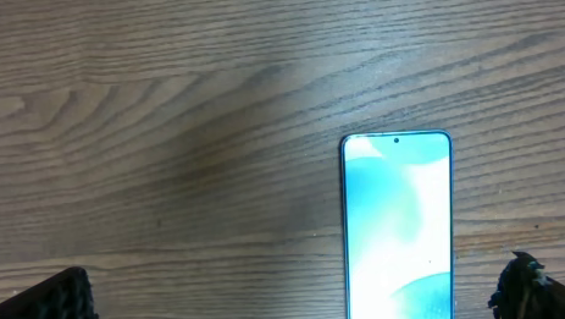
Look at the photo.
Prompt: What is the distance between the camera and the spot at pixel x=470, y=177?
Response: Close to 280 millimeters.

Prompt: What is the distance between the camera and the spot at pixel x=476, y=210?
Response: Close to 283 millimeters.

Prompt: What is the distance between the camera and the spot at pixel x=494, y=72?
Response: Close to 270 millimeters.

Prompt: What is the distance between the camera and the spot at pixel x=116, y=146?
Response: Close to 287 millimeters.

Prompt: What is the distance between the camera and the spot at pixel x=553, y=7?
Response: Close to 262 millimeters.

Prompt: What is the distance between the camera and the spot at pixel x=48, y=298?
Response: Close to 78 millimeters.

